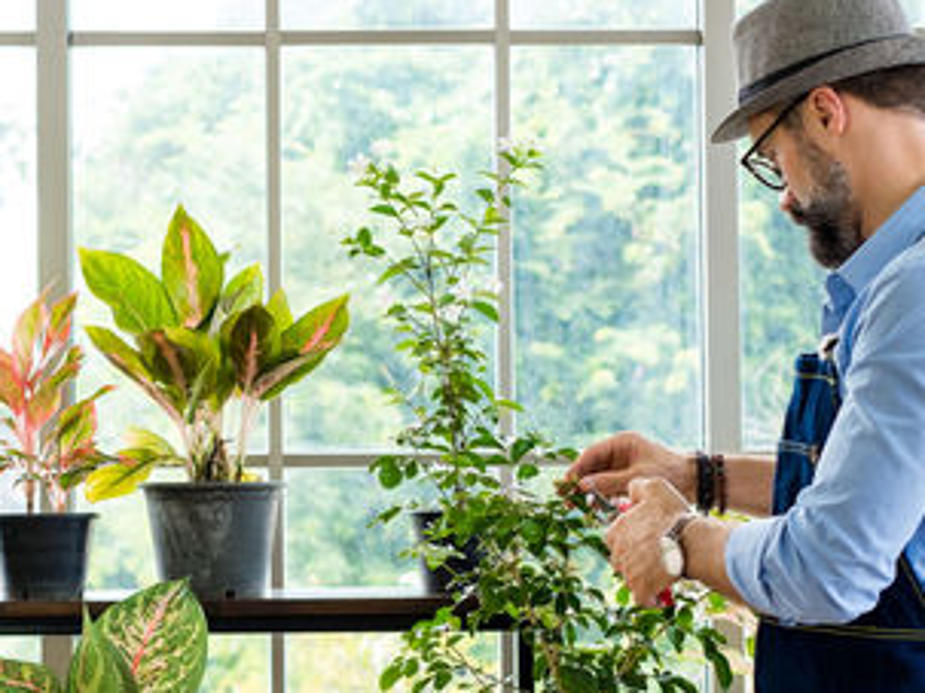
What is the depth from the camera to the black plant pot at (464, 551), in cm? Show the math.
Edge pixels: (438, 510), (438, 596)
Real size across the line of sight ≈ 18.5 cm
Size in pixels = 596 − 510 = 86 px
Focal length ≈ 1730 px
Distance = focal length × real size ÷ size in pixels = 1730 × 18.5 ÷ 86 = 372.2 cm
